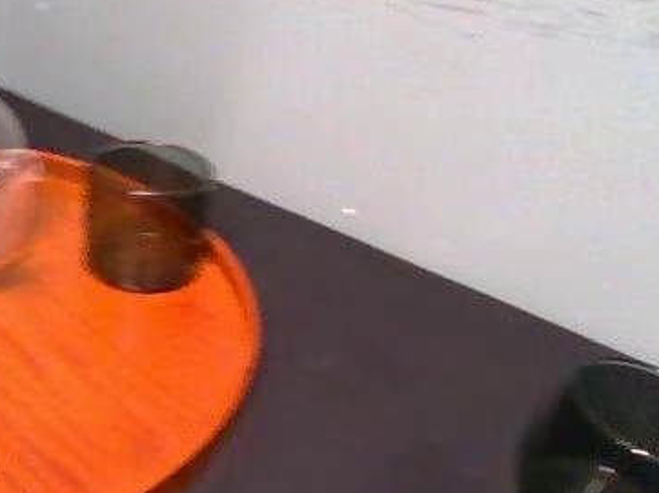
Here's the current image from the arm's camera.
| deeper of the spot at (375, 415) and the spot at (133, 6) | spot at (133, 6) |
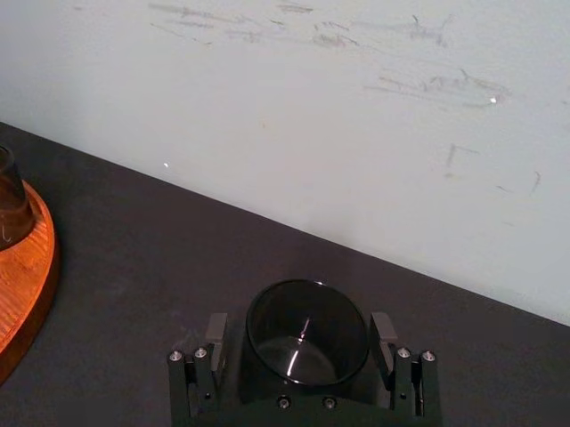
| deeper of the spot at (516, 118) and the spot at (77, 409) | spot at (516, 118) |
